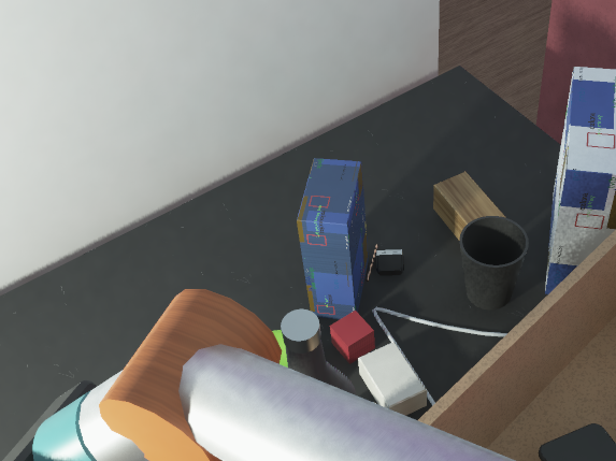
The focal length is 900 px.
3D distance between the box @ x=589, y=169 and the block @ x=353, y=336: 0.310 m
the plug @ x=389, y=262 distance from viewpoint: 1.099 m
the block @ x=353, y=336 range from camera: 1.003 m
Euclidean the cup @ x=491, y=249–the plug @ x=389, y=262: 0.125 m
